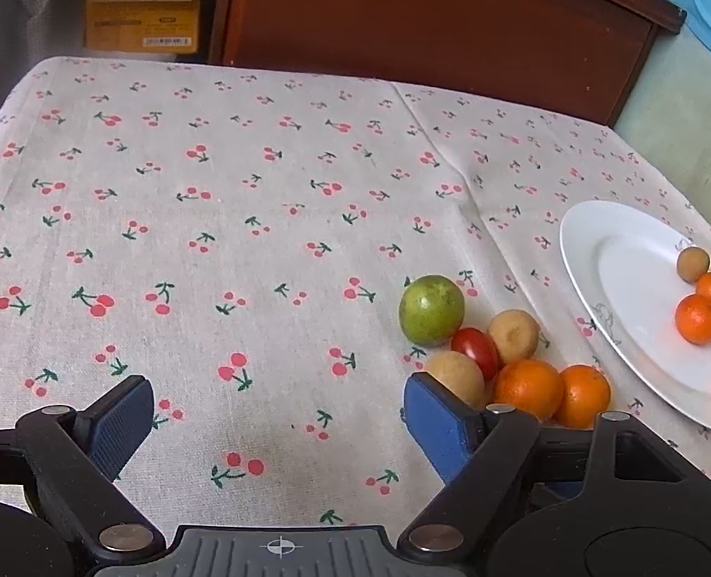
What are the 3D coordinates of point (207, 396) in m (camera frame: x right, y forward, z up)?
(-0.054, 0.188, -0.041)

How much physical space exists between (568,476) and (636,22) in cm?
54.2

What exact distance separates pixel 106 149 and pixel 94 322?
12.8 centimetres

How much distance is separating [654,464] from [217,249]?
0.21 m

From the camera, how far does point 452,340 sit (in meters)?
0.23

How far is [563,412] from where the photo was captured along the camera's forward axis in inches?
8.61

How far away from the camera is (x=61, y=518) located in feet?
0.20

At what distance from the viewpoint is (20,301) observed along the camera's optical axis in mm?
185

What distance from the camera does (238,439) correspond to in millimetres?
180

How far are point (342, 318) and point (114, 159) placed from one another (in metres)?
0.16

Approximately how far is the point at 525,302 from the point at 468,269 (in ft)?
0.12

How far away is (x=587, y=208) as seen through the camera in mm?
350

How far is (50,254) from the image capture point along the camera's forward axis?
0.21 meters

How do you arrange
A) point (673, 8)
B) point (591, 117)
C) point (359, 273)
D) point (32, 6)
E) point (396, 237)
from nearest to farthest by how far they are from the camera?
point (359, 273) → point (396, 237) → point (32, 6) → point (673, 8) → point (591, 117)

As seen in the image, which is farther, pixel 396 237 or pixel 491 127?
pixel 491 127

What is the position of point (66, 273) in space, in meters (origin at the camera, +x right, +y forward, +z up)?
(-0.123, 0.203, 0.005)

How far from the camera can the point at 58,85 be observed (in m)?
0.30

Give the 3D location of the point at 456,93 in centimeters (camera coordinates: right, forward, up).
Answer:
(9.4, 44.7, 17.2)

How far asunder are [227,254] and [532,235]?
195 mm

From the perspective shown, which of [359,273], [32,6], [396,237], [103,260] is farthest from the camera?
[32,6]

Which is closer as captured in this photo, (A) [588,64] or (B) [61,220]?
(B) [61,220]

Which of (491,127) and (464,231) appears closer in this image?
(464,231)

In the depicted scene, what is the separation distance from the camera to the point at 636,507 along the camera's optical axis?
0.06 m
